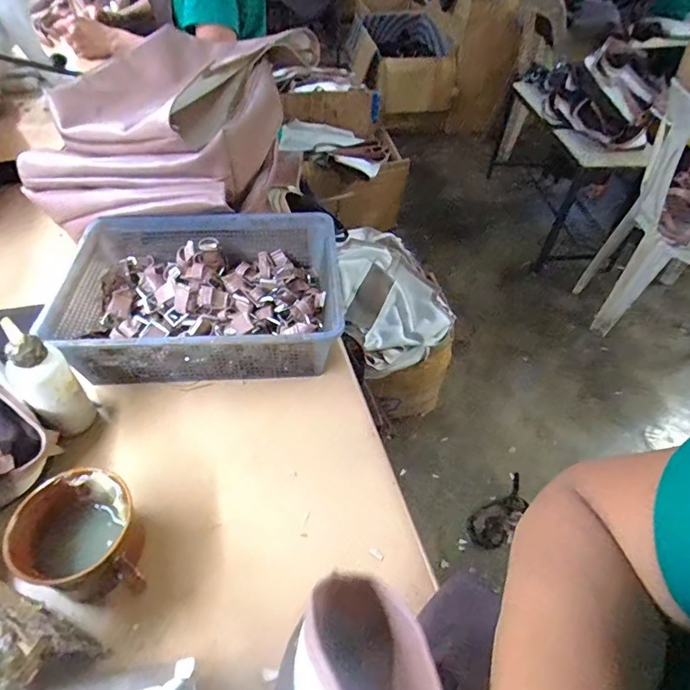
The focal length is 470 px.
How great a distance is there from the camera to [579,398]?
149.8 centimetres

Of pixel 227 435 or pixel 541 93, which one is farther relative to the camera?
pixel 541 93

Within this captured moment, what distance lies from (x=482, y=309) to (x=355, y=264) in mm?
653

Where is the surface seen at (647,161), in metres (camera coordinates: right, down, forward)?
(1.102, -0.668, 1.708)

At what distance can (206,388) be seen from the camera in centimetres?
52.7

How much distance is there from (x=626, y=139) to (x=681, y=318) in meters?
0.722

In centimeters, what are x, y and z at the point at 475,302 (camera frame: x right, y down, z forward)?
(47.0, -15.3, 168.0)

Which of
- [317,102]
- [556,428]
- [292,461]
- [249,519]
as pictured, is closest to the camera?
[249,519]

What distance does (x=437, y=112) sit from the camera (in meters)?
2.621

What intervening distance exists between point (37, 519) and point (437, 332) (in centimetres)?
90.5

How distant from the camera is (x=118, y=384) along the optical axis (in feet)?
1.713

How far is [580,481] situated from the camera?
0.881 ft

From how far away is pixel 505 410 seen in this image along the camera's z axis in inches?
56.38

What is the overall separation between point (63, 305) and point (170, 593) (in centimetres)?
31.7

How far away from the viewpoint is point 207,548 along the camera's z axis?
41.1 cm

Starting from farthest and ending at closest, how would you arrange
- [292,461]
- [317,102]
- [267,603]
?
[317,102] → [292,461] → [267,603]

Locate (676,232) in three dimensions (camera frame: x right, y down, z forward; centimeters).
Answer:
(104.1, -35.3, 147.3)

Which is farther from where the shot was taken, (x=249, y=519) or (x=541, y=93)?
(x=541, y=93)

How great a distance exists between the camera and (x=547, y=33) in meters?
2.219

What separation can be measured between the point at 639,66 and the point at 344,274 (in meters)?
1.354

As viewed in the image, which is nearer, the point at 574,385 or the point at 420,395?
the point at 420,395

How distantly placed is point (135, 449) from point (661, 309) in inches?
80.94

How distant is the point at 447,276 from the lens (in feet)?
6.010
